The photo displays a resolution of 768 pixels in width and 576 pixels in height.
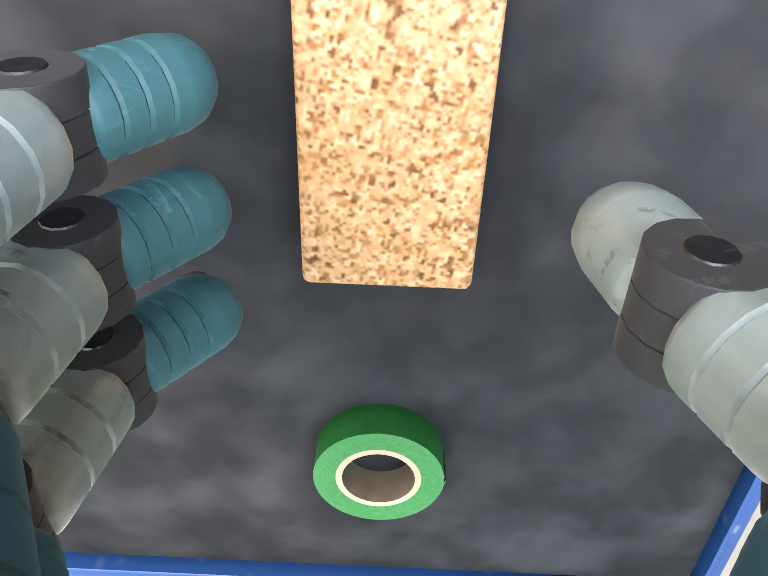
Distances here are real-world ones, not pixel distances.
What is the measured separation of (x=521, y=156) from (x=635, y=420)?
0.15m

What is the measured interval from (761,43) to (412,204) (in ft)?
0.41

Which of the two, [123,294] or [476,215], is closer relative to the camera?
[123,294]

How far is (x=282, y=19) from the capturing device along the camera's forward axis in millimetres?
233

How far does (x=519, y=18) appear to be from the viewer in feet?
0.76

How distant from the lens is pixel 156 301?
207mm

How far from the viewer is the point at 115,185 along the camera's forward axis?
0.27 metres

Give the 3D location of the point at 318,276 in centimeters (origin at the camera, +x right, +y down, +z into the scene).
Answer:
(-2.4, -0.4, 25.7)

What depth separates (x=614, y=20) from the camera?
230 mm

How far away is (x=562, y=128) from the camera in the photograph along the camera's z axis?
25.1 centimetres

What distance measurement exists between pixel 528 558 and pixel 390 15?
0.32 meters

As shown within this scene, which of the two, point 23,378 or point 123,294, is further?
point 123,294

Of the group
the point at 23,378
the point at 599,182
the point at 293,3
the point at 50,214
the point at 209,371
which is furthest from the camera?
the point at 209,371

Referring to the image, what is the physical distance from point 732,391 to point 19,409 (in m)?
0.14

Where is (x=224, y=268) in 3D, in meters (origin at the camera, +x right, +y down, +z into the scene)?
(-0.066, -0.008, 0.291)

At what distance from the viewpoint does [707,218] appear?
0.888ft

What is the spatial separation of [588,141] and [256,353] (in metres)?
0.17

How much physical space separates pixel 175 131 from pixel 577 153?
147 millimetres

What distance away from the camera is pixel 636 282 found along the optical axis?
16.7 centimetres

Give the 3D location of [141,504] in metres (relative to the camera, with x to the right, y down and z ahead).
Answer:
(-0.131, 0.117, 0.383)

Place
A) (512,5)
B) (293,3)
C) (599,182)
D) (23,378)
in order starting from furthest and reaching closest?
(599,182) > (512,5) > (293,3) > (23,378)

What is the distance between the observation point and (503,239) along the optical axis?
10.98 inches

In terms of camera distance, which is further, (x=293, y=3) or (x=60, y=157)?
(x=293, y=3)
